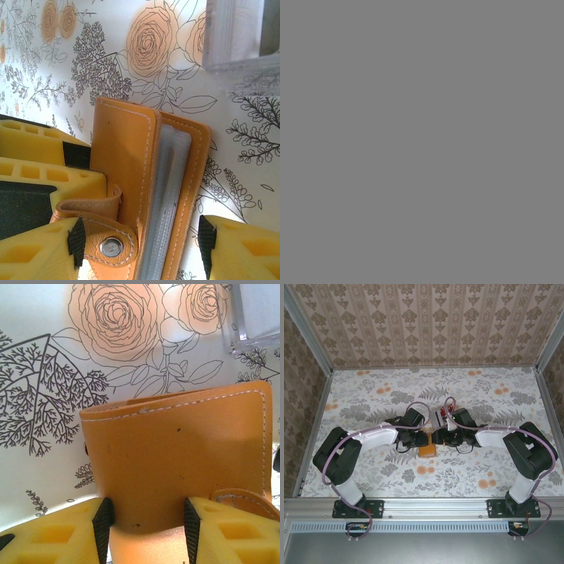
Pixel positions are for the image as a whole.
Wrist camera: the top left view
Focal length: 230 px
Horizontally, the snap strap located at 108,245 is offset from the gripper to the left.
